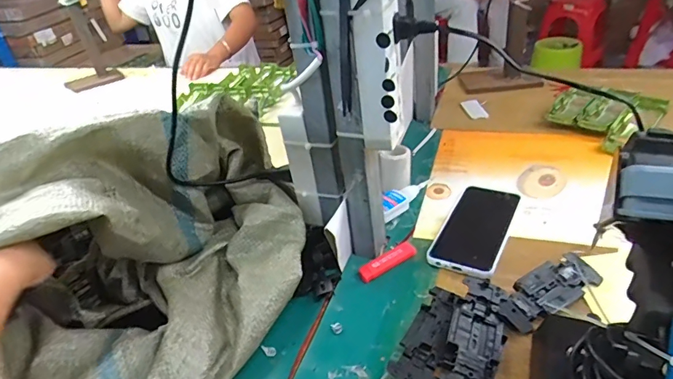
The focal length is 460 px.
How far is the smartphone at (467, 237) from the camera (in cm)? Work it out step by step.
Edges: (486, 188), (460, 273)
Physical size across the view ≈ 11.5 cm
Size in the image = √((486 − 460)² + (273 − 188)²) = 89 px
Depth = focal length × physical size ÷ size in the image = 460 × 11.5 ÷ 89 = 59.4 cm
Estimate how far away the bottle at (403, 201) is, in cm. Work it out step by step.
Edges: (383, 209), (428, 180)
Physical size across the view ≈ 7.6 cm
Size in the image = √((428 − 383)² + (209 − 180)²) = 54 px
Depth = focal length × physical size ÷ size in the image = 460 × 7.6 ÷ 54 = 64.7 cm
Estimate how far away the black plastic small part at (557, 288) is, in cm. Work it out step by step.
Edges: (503, 319), (587, 263)
Physical size across the view ≈ 10.7 cm
Size in the image = √((587 − 503)² + (319 − 263)²) = 101 px
Depth = focal length × physical size ÷ size in the image = 460 × 10.7 ÷ 101 = 48.7 cm
